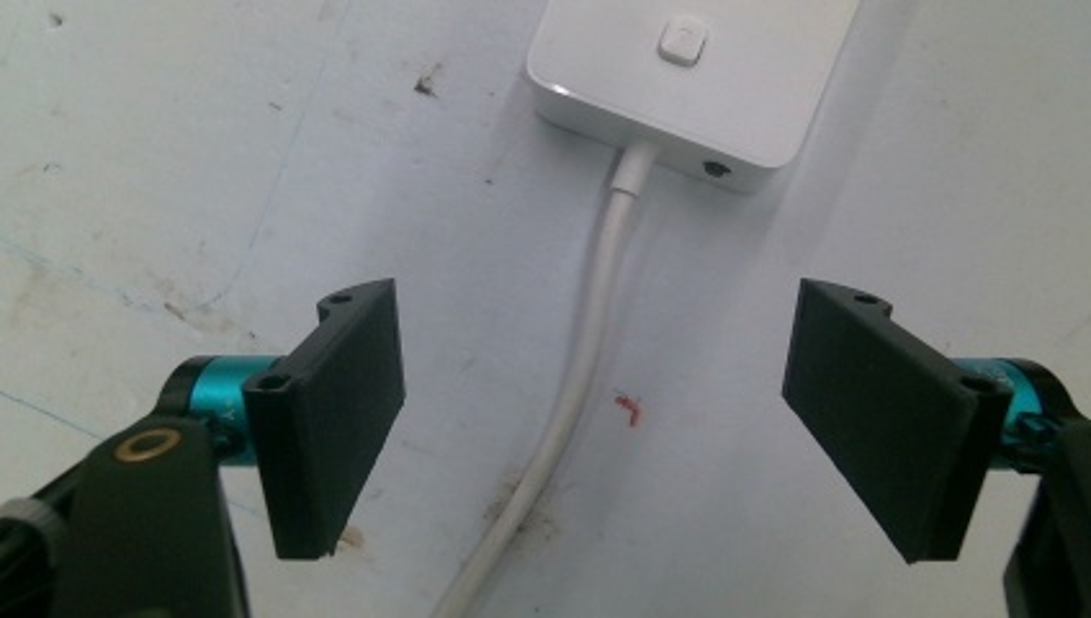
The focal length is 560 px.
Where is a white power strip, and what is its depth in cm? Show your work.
Pixel: (696, 75)
Opposite edges: (536, 95), (822, 95)
Span in pixels = 822 - 536 = 286 px
Physical span: about 8.4 cm
Depth = focal length * physical span / span in pixels = 560 * 8.4 / 286 = 16.4 cm
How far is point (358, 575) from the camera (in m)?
0.199
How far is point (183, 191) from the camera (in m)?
0.213
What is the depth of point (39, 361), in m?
0.216
